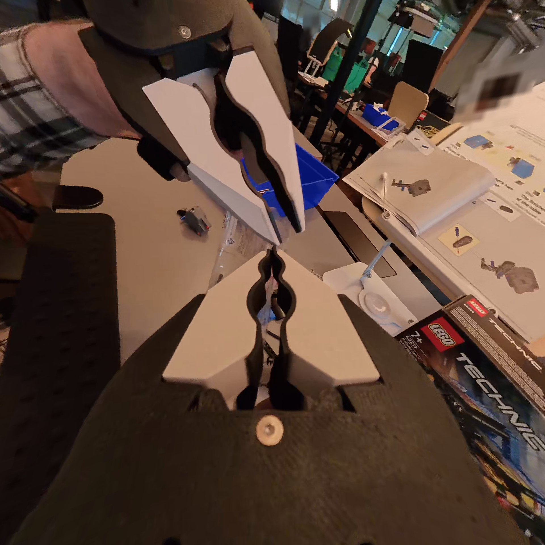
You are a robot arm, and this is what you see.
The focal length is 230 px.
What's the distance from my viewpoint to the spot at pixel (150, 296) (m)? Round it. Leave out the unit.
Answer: 0.35
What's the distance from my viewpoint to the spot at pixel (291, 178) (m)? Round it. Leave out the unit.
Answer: 0.13
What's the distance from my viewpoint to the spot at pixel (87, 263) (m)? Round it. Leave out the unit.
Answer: 0.33
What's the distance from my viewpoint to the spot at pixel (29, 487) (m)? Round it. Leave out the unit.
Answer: 0.19
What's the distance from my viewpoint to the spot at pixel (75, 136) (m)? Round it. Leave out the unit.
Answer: 0.21
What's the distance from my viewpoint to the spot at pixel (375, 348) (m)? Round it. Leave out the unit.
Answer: 0.07
